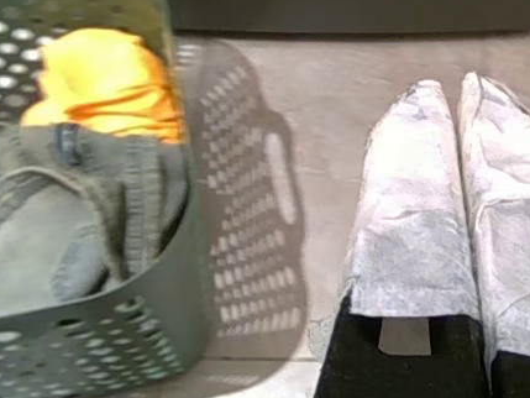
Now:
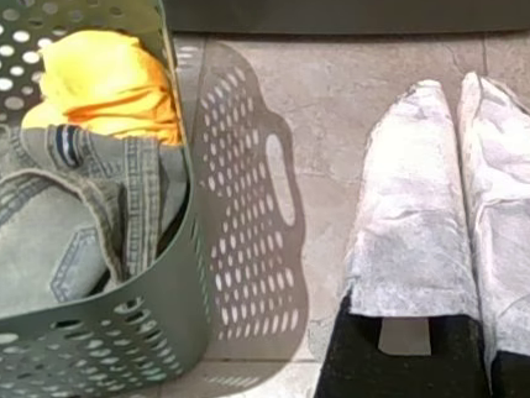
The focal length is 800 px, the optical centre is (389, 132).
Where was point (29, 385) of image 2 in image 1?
[29, 382]
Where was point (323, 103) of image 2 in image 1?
[323, 101]
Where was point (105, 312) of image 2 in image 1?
[106, 310]
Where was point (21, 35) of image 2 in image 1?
[22, 32]
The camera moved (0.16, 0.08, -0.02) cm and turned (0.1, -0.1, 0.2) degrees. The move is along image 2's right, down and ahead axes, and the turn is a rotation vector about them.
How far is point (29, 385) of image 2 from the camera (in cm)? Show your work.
Same point in image 1: (29, 382)
Lens distortion: small
With the camera's turn undone = (29, 382) rotated by (-0.1, 0.1, -0.2) degrees = (31, 385)
Disparity in x = 31 − 29 = 2 px, too small to triangulate
Depth by eye ≈ 59.9 cm
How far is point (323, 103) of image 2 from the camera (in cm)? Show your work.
Same point in image 1: (323, 101)
Lens distortion: small
With the camera's turn undone = (323, 101) rotated by (-0.1, 0.1, -0.2) degrees = (324, 103)
Disparity in x = 324 − 323 = 1 px, too small to triangulate
Depth by eye ≈ 91.3 cm
